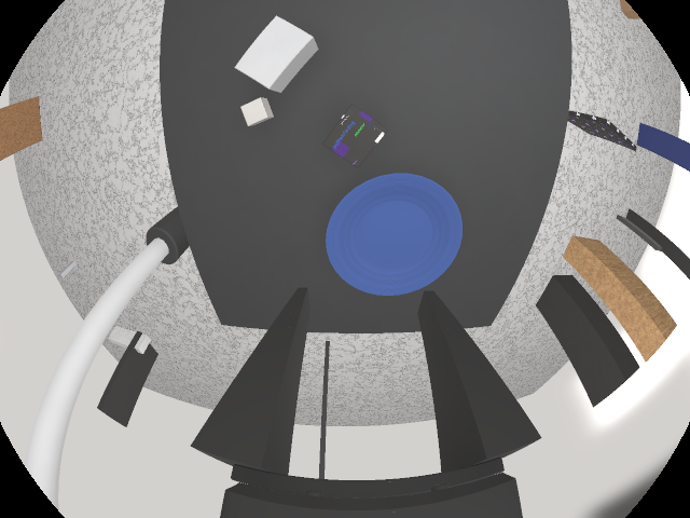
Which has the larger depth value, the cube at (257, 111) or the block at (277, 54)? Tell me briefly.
My answer is the cube.
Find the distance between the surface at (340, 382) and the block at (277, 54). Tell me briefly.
About 279.0 cm apart.
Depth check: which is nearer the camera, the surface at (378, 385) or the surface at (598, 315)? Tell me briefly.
The surface at (598, 315) is in front.
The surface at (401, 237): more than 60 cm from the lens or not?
Nope.
